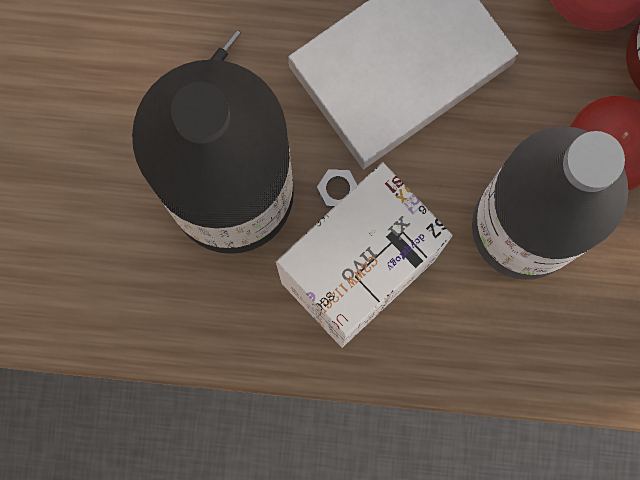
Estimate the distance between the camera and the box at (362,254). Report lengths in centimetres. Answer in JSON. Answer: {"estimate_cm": 100.3}
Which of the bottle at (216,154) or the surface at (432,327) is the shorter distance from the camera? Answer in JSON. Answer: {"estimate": "bottle at (216,154)"}
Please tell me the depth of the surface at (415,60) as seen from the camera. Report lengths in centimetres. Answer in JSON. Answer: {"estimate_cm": 114.8}
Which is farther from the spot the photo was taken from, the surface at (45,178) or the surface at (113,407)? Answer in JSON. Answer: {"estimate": "surface at (113,407)"}
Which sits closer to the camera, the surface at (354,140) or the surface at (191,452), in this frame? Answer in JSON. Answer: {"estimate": "surface at (354,140)"}
